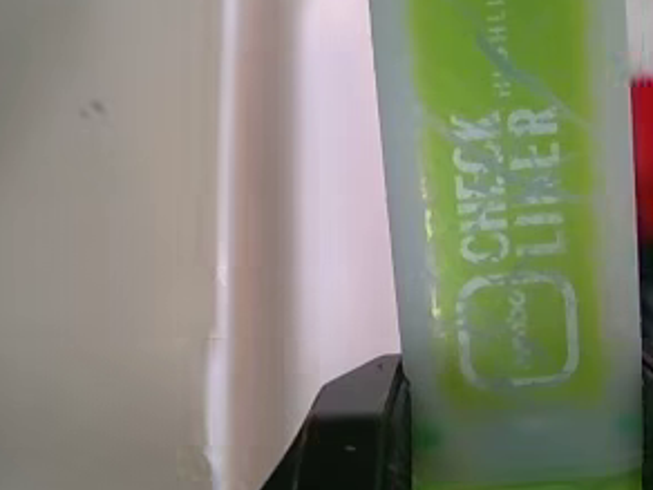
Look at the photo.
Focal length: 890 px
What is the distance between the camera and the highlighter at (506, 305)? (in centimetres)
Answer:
Estimated at 8.6 cm.
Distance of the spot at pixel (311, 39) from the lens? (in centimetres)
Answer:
The depth is 18.2 cm.
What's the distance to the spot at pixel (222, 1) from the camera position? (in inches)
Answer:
The camera is 7.2 in from the spot at pixel (222, 1).
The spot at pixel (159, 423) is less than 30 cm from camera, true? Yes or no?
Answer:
Yes.
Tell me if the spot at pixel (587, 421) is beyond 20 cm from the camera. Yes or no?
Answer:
No.
